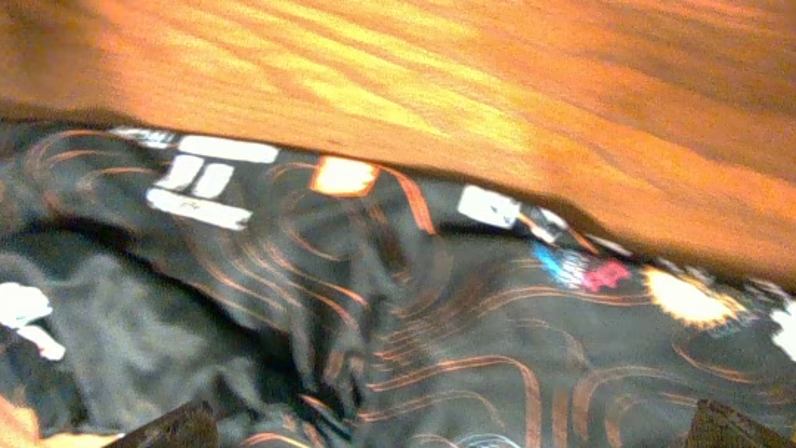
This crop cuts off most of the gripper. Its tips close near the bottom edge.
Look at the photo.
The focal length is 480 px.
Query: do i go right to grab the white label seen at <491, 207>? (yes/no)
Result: yes
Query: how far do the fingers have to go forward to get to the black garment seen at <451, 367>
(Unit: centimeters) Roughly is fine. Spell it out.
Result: twelve centimetres
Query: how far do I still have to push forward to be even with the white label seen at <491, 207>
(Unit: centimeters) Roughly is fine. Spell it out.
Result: fifteen centimetres
